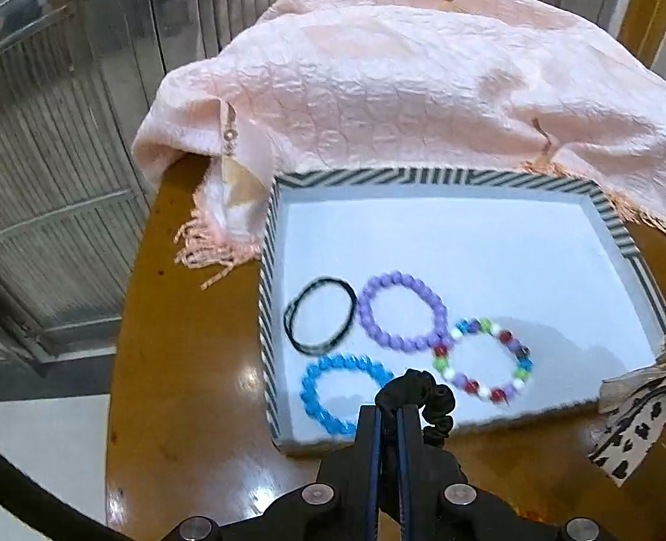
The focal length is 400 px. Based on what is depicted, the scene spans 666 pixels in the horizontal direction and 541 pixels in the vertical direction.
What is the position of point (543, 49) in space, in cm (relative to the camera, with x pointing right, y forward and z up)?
(25.6, 39.9, 29.9)

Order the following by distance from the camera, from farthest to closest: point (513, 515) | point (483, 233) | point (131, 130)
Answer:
point (131, 130) → point (483, 233) → point (513, 515)

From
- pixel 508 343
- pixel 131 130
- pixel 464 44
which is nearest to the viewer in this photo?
pixel 508 343

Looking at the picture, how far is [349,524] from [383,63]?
1.193ft

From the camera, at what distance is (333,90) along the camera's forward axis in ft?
1.10

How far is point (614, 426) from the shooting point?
0.429 ft

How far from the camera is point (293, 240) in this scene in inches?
13.27

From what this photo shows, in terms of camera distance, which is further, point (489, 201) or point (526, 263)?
point (489, 201)

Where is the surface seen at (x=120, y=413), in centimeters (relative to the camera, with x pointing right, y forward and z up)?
(-16.5, 25.3, -10.1)

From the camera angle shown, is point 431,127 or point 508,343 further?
point 431,127

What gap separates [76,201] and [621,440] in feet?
3.23

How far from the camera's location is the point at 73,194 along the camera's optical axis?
741mm

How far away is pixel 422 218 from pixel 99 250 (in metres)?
0.87

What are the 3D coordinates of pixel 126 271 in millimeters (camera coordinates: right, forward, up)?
(-558, 956, 12)

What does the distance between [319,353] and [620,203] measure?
1.308 feet

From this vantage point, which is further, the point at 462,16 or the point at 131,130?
the point at 131,130

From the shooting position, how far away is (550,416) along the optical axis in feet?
0.77

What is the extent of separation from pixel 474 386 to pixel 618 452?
0.423ft

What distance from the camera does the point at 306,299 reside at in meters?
0.30

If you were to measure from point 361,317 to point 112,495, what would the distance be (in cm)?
23.0

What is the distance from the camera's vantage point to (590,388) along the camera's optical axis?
0.25 m

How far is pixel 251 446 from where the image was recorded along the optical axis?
238mm

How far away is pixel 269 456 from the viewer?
23.4cm
